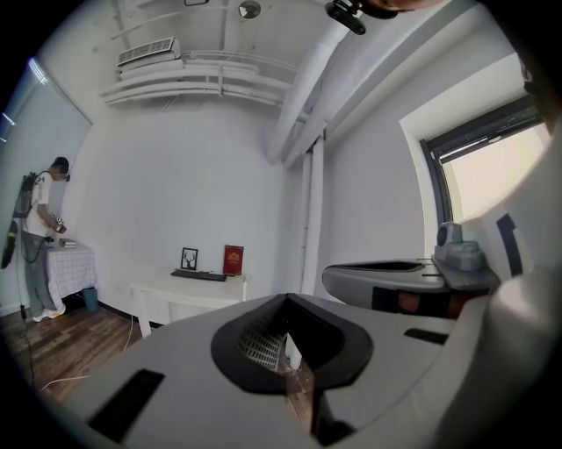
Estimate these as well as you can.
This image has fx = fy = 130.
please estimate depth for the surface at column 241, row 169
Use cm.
128.4 cm
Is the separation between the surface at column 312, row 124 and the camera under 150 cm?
yes
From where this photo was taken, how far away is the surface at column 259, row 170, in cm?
134.4 cm
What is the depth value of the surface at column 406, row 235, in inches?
18.7 in
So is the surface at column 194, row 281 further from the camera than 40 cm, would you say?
yes
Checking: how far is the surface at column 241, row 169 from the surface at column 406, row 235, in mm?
1425 mm
